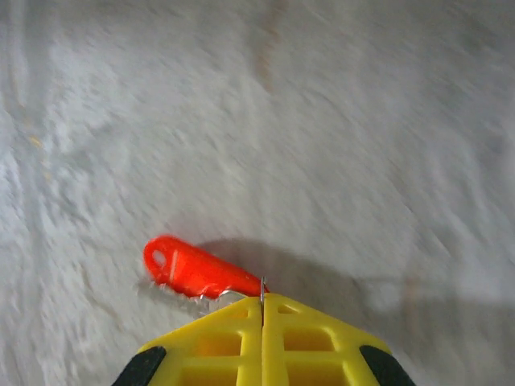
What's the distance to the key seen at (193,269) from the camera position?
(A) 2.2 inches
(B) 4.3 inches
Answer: (B)
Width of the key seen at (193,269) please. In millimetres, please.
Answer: 18 millimetres
